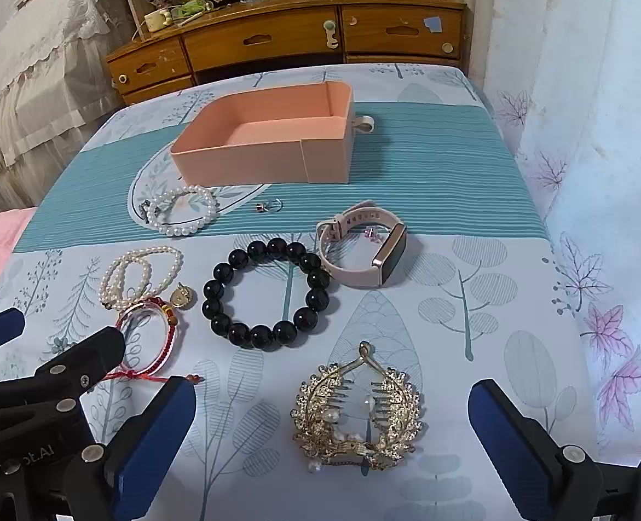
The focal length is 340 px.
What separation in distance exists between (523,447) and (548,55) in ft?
1.78

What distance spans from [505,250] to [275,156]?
0.21m

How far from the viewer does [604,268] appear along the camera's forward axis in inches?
10.88

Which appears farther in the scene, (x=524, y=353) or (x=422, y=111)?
(x=422, y=111)

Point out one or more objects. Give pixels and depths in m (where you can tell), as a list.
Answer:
- pink box (270, 142)
- black bead bracelet (270, 293)
- gold hair comb (358, 412): 0.179 m

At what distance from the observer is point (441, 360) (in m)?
0.19

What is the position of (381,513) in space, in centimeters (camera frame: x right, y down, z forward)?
(3.2, 13.4, 14.1)

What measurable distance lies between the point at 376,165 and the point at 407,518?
0.948 ft

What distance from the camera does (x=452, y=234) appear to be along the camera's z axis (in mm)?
250

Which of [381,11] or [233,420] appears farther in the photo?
[381,11]

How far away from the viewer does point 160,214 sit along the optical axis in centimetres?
31.8

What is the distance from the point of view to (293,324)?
210 millimetres

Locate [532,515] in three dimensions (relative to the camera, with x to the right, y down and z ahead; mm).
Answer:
(54, 63, 53)

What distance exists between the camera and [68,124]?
98.5cm

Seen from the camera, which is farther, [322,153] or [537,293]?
[322,153]

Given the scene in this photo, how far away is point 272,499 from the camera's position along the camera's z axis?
15.2 centimetres

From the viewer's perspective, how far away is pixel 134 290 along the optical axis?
26.0cm

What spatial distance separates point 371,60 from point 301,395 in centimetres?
96.0
